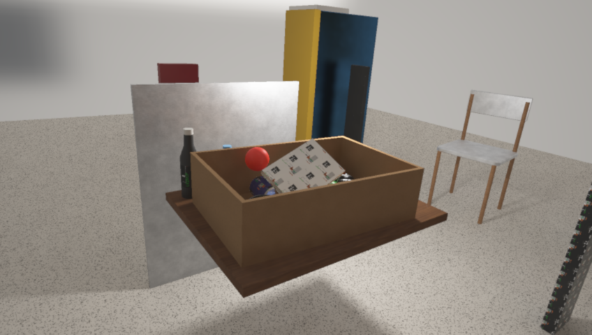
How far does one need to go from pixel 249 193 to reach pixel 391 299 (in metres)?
0.939

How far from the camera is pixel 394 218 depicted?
1113 mm

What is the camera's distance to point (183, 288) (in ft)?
5.633

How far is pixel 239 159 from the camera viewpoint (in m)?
1.209

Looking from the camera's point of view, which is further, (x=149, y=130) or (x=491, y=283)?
(x=491, y=283)

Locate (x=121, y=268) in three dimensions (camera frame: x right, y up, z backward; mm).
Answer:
(-882, -509, -1834)

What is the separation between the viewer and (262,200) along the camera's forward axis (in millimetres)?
834

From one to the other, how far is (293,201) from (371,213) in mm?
282

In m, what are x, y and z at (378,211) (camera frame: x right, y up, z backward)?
(0.242, -0.127, -1.062)

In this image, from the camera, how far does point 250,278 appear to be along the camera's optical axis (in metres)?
0.830

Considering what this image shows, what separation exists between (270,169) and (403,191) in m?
0.412

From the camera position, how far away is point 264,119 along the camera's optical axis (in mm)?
1773

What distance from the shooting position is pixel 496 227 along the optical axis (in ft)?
8.208

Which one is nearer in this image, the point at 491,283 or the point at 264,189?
the point at 264,189

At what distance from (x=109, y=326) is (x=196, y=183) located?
2.726 feet

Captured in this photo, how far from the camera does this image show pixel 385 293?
1.769m

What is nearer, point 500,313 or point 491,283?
point 500,313
